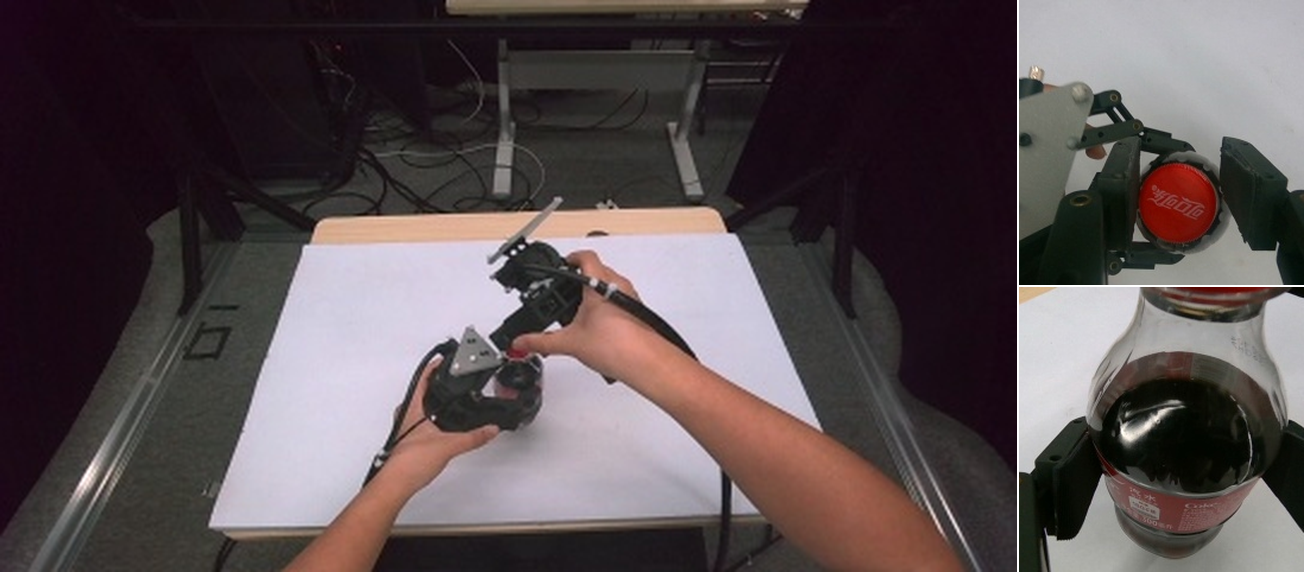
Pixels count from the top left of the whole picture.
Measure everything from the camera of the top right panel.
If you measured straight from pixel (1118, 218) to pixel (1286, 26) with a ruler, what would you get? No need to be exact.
34 centimeters
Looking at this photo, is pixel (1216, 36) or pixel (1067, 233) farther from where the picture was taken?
pixel (1216, 36)
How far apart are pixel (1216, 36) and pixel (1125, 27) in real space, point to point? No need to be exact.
12 centimeters
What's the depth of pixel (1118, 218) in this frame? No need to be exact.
8 centimeters
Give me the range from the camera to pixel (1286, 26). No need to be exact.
32 centimeters
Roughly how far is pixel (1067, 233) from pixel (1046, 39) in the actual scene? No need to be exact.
36 centimeters
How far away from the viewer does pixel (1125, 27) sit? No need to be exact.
34 centimeters
